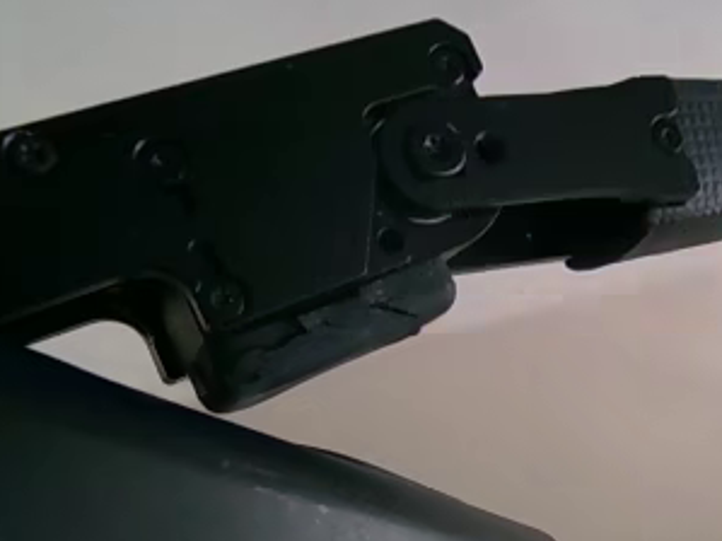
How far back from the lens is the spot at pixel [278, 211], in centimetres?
approx. 8.2 cm
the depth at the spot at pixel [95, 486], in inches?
approx. 2.4 in
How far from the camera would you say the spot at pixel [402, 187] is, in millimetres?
approx. 84 mm
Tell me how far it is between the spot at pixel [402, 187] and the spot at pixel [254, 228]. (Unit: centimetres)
approx. 1.3 cm
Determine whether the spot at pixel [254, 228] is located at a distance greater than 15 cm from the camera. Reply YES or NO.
NO
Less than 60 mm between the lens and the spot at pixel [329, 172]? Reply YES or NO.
NO
